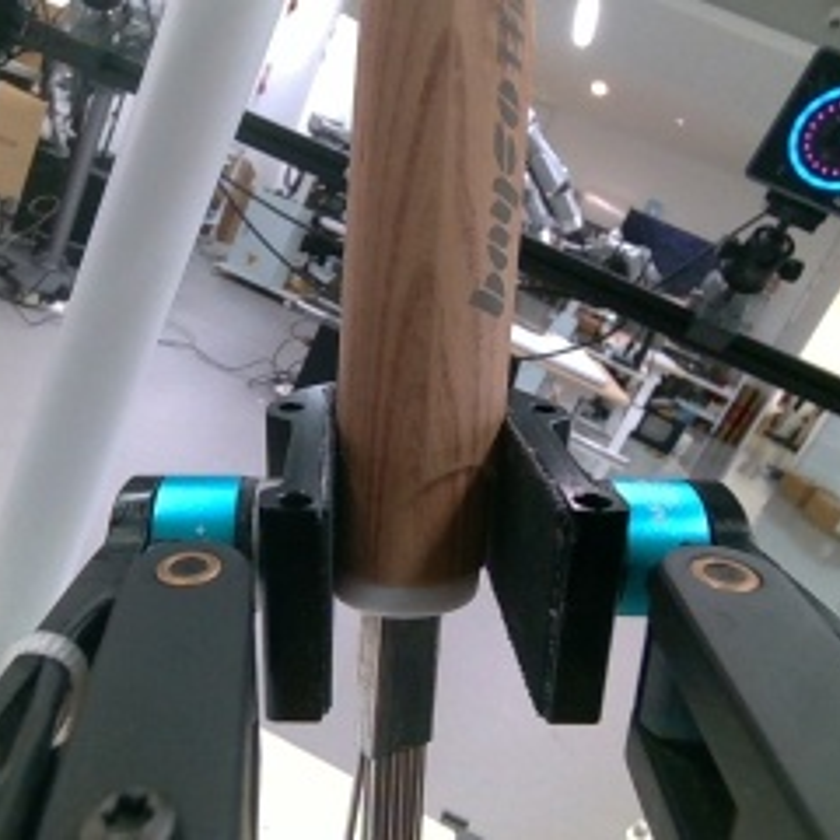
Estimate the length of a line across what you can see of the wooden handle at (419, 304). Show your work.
Physical span ≈ 2.1 cm
Endpoints: (345, 300), (513, 311)
Apparent span = √((513 − 345)² + (311 − 300)²) = 168 px
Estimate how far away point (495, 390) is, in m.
0.095
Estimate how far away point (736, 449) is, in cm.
652.1
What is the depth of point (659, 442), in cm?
611.9
